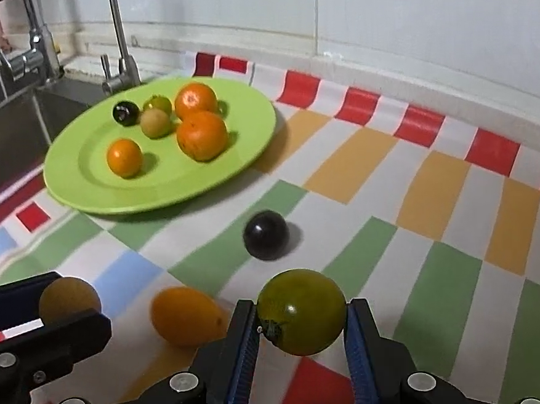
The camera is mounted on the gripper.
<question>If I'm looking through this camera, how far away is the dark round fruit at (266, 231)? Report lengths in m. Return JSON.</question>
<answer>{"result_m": 0.224}</answer>
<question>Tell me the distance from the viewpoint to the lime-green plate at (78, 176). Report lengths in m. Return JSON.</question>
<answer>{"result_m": 0.284}</answer>
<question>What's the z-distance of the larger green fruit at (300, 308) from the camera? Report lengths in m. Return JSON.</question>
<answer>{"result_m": 0.108}</answer>
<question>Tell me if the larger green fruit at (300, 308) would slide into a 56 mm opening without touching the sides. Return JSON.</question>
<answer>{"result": true}</answer>
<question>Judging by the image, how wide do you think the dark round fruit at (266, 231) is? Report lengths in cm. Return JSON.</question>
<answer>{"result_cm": 2.7}</answer>
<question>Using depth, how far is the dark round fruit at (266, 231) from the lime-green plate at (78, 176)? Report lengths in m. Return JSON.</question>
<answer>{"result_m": 0.185}</answer>
